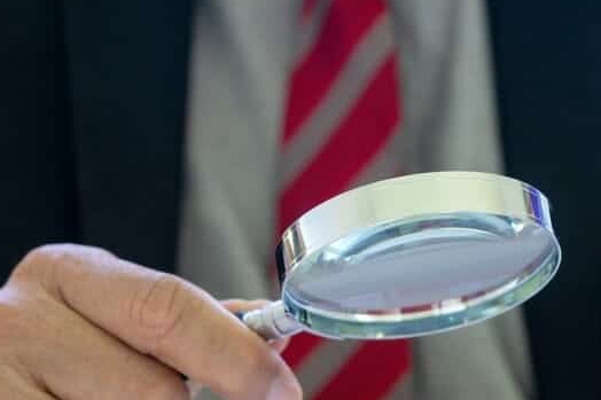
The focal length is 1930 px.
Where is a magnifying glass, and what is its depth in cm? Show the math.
Location: (412, 258)
Edge pixels: (240, 315), (549, 224)
Apparent size = √((549 − 240)² + (315 − 224)²) = 322 px
Physical size ≈ 8.6 cm
Distance from the camera = focal length × physical size / apparent size = 1930 × 8.6 / 322 = 51.5 cm
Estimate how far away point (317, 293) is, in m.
0.52
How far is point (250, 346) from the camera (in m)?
0.53
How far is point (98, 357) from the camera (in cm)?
54.9
